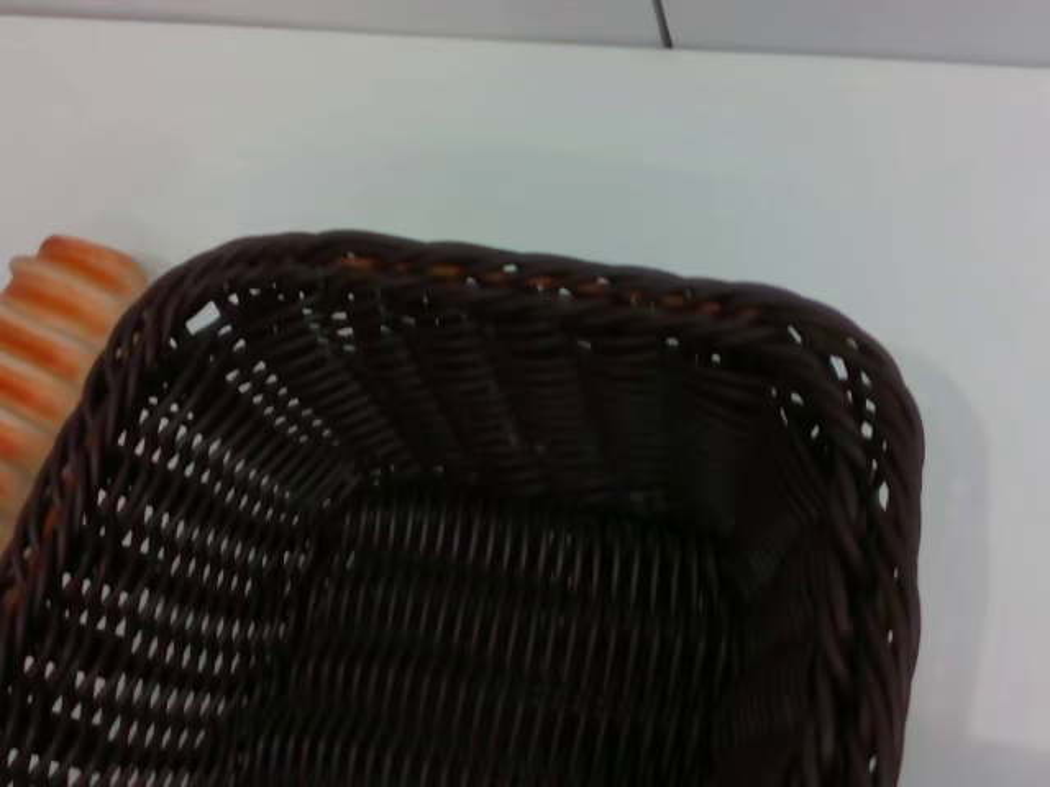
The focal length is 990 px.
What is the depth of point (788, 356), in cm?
20.9
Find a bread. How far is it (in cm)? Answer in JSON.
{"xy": [50, 345], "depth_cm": 35.4}
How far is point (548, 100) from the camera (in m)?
0.39
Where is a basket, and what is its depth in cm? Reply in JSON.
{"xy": [494, 574], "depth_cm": 30.0}
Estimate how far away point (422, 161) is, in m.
0.39
